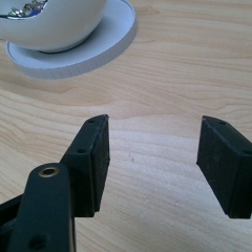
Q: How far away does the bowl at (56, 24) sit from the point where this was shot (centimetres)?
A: 21.1 centimetres
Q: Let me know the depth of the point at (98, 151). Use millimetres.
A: 82 millimetres
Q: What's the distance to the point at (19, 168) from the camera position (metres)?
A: 0.196 metres
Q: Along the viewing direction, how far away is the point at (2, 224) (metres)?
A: 0.066 metres
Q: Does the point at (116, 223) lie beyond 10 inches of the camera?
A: No
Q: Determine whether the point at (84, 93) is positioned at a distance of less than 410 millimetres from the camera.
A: Yes
